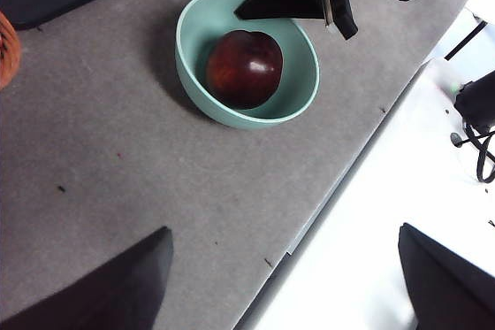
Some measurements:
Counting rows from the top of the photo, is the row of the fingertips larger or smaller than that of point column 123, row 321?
smaller
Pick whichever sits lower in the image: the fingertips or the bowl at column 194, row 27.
the fingertips
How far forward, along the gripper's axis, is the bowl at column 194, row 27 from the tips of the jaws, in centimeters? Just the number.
22.8
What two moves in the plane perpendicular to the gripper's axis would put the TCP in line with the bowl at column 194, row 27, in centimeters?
left by 7.5, up by 4.2
